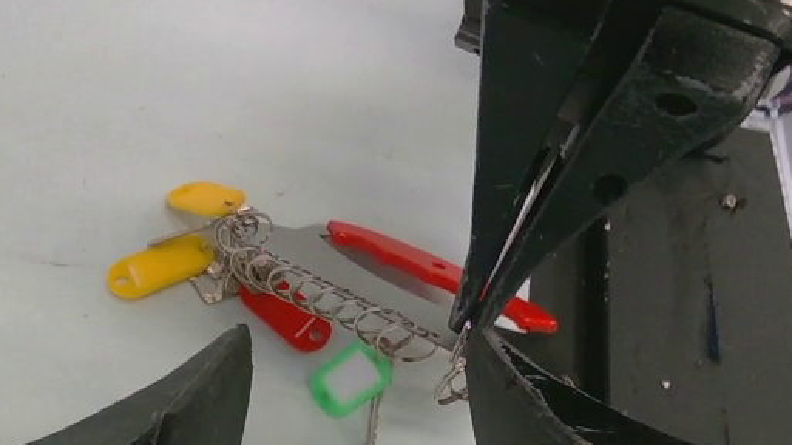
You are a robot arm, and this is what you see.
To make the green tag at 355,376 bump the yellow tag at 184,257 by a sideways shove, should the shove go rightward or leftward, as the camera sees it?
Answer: leftward
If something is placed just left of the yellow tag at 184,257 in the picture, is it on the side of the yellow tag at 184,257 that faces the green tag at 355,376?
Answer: no
